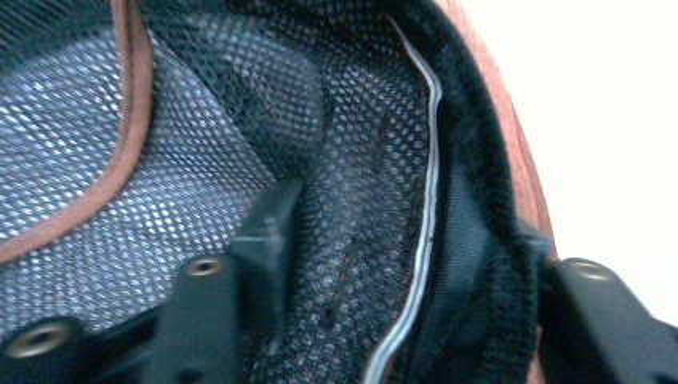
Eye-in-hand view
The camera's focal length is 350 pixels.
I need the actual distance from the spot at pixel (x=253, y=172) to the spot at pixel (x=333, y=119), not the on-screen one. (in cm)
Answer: around 3 cm
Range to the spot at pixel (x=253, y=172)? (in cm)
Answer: around 10 cm
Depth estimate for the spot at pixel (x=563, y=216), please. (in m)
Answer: around 0.15 m
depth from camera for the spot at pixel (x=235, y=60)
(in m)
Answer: around 0.09 m
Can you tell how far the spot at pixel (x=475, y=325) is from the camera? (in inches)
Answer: around 3 in
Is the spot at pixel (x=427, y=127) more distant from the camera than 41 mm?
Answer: yes
